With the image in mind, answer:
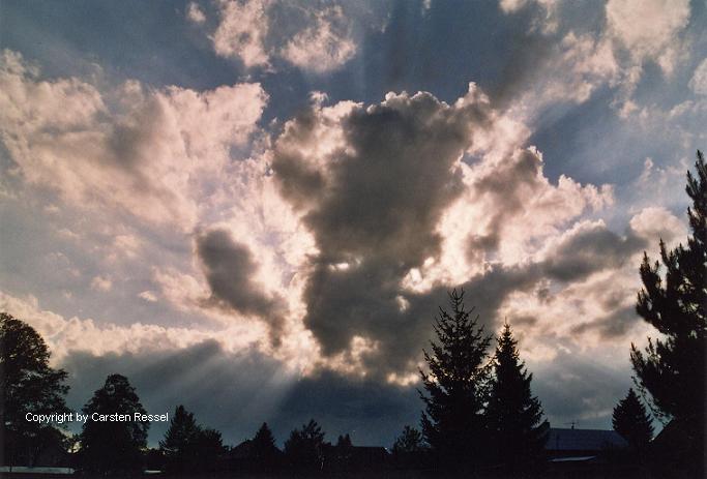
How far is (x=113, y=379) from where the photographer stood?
50.3m

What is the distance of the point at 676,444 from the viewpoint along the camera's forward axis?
66.2 feet

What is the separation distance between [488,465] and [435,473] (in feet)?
10.8

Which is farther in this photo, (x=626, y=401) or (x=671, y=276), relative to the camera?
(x=626, y=401)

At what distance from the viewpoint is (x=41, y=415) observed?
35438 millimetres

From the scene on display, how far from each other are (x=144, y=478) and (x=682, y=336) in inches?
1506

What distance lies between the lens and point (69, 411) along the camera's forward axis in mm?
37375

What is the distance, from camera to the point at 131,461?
45.4 metres

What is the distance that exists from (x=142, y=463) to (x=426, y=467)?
111 ft

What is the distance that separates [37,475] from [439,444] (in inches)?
1301

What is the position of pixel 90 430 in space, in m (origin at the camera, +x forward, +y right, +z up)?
(46.25, -27.01, -19.67)

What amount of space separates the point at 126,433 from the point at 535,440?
40.6m

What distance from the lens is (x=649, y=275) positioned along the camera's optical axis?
72.5ft

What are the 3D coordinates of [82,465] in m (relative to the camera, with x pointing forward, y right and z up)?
(45.69, -27.52, -22.90)

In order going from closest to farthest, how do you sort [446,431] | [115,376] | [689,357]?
[689,357], [446,431], [115,376]

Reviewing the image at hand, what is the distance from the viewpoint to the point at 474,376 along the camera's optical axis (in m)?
27.3

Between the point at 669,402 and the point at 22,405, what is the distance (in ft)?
140

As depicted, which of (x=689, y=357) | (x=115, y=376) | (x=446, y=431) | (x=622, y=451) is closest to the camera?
(x=689, y=357)

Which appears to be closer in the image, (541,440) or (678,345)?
(678,345)

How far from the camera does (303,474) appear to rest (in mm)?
32594

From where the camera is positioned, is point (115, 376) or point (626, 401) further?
point (626, 401)

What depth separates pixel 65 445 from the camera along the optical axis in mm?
36938

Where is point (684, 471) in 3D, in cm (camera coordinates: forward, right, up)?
(2053, 1511, -1057)
